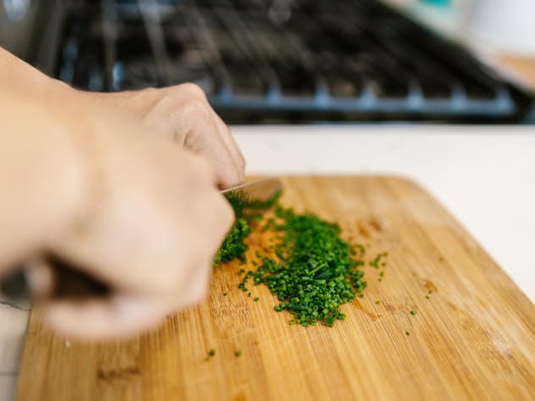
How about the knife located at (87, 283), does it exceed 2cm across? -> Yes.
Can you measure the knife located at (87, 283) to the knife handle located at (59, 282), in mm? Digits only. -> 18
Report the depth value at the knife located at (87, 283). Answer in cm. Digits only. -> 55.8
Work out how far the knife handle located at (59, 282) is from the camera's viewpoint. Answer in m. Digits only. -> 0.551
